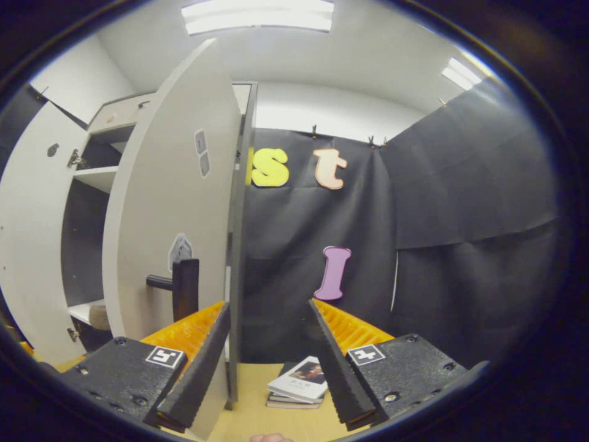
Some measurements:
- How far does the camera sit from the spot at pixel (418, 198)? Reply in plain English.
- 80.3 cm.
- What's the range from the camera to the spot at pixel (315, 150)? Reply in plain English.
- The depth is 100.7 cm.
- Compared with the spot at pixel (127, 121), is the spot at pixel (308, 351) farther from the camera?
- yes
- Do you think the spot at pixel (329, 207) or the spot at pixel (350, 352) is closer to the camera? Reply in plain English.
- Should be the spot at pixel (350, 352).
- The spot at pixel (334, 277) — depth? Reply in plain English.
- Somewhere near 90.3 cm.
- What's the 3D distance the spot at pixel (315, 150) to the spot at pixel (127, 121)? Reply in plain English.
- Best guess: 89.3 cm.
